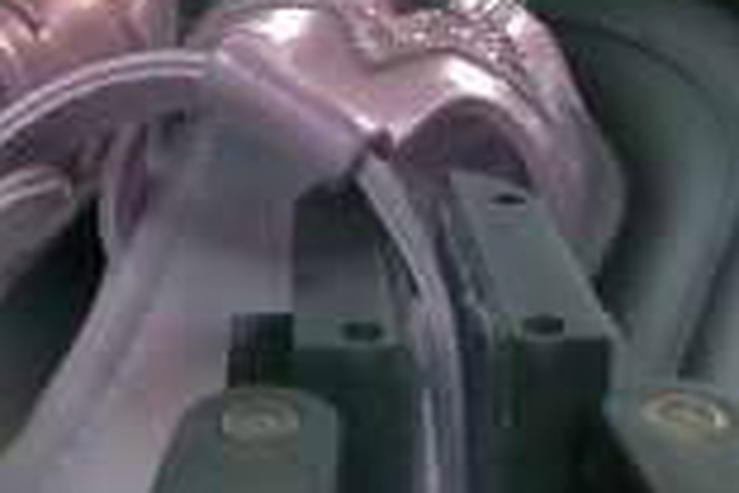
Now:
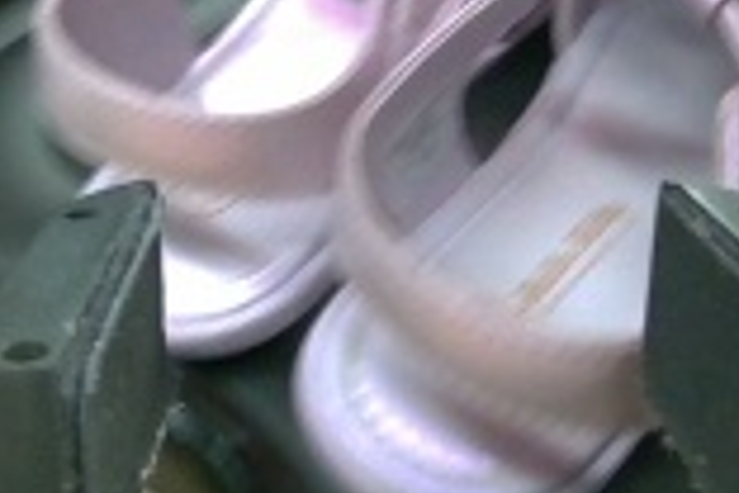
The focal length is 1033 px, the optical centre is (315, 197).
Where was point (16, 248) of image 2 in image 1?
out of view
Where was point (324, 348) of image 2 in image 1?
out of view
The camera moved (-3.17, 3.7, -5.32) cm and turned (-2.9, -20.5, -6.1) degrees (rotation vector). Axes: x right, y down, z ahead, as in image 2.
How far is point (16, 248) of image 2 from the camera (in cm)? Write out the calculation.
Match in image 1: out of view, so can't triangulate
Depth ~ 20.9 cm
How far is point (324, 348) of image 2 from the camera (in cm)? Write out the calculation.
Match in image 1: out of view, so can't triangulate
Depth ~ 16.7 cm
